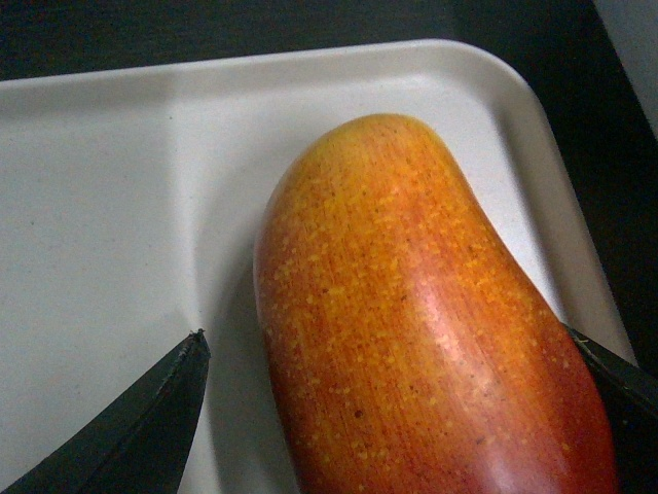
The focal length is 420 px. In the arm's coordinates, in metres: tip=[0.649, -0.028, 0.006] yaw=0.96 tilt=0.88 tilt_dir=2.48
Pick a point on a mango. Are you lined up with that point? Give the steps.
Mango: at (411, 329)
Where the gripper would land if it went straight down: (377, 348)
Offset right in the image ≈ 0.000 m
Offset up in the image ≈ -0.002 m
Image right, in the arm's axes = (cos(yaw), sin(yaw)) = (cos(0.96), sin(0.96)) = (0.574, 0.819)
Image up, in the arm's axes = (-sin(yaw), cos(yaw)) = (-0.819, 0.574)
Move = offset right × image right + offset up × image up = 0.000 × (0.574, 0.819) + (-0.002) × (-0.819, 0.574) = (0.002, -0.001) m
Target = tip + move = (0.649, -0.028) + (0.002, -0.001) = (0.651, -0.029) m
Distance to move = √(0.002² + (-0.001)²) = 0.002 m
Lined up (within 0.02 m)? 0.002 < 0.02, so yes
